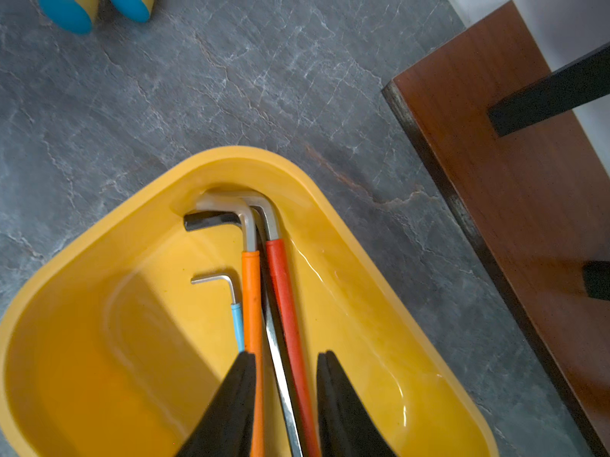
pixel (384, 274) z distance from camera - 0.210 m
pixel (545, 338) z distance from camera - 0.231 m
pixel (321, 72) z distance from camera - 0.204 m
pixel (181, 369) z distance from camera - 0.165 m
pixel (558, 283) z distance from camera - 0.237 m
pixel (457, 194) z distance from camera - 0.216 m
